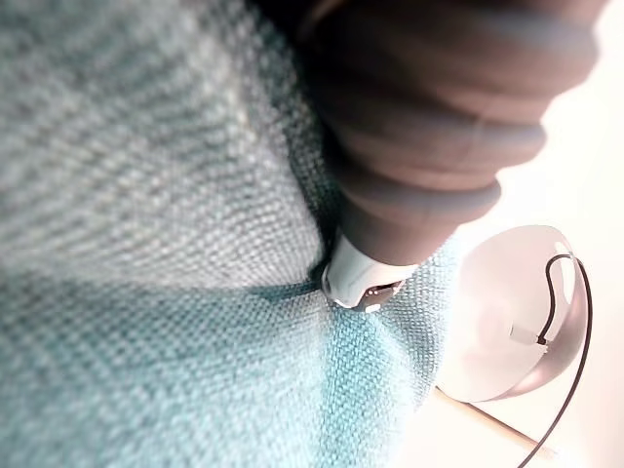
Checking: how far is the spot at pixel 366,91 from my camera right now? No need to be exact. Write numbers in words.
Six centimetres

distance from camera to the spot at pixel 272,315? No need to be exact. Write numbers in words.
Eight centimetres

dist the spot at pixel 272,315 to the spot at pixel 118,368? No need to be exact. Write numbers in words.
Three centimetres

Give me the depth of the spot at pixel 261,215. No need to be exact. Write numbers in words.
Seven centimetres

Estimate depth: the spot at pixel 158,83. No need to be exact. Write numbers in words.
Five centimetres

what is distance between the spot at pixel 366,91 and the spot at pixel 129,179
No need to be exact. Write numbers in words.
Five centimetres

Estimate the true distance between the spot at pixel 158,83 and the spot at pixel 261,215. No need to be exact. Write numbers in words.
Three centimetres

